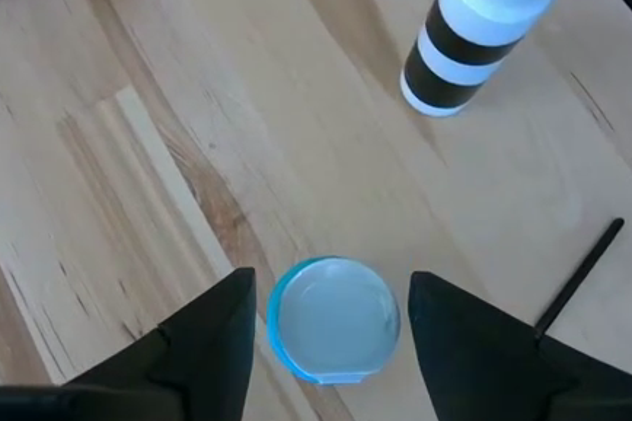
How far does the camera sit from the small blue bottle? 4.1 inches
